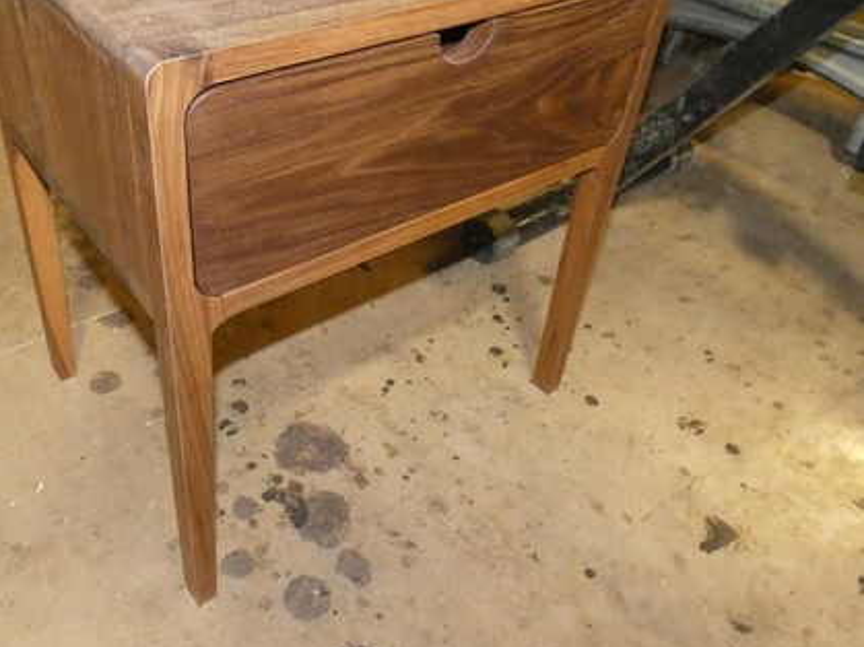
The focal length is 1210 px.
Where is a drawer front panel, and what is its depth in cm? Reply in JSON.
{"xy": [401, 132], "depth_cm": 103.6}
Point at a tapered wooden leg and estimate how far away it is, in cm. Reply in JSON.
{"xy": [190, 441], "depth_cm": 107.0}
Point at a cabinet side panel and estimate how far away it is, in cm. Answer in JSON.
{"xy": [69, 118], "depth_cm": 103.4}
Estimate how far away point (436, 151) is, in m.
1.081
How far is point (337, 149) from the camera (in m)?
0.997
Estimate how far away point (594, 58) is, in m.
1.160
